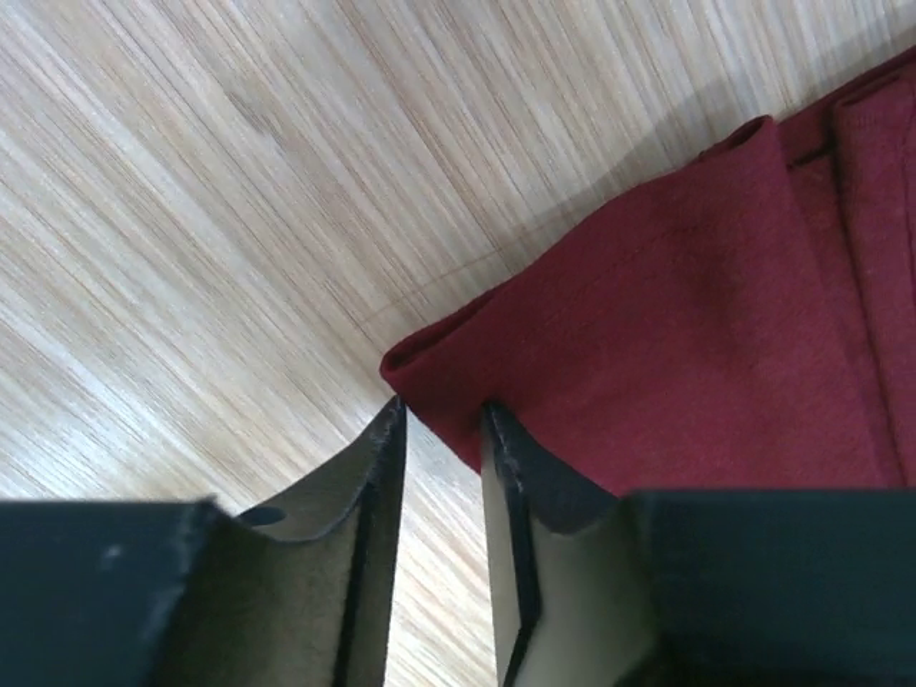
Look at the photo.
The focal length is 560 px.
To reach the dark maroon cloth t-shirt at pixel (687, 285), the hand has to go right.
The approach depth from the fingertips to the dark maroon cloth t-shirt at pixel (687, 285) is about 0.7 inches.
